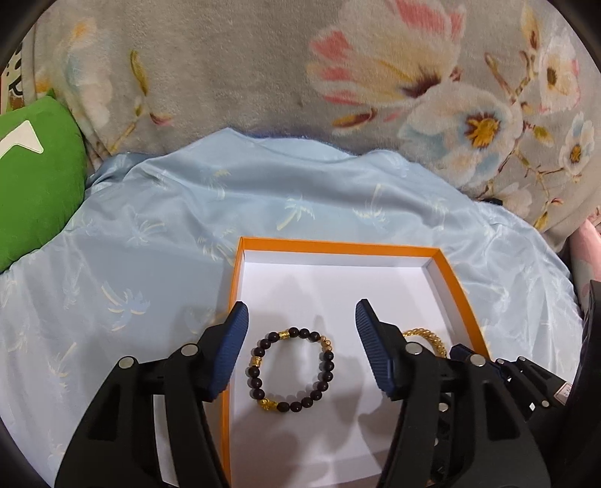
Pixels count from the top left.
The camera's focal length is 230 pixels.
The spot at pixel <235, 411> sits 11.6 centimeters from the camera.
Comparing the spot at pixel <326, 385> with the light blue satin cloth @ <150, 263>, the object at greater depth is the light blue satin cloth @ <150, 263>.
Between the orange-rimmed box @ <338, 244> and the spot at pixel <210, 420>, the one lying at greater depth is the orange-rimmed box @ <338, 244>.
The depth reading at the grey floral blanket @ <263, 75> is 21.3 centimeters.
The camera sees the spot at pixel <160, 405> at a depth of 10.5 centimeters.
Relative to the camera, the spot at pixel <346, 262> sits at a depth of 21.6 centimeters.
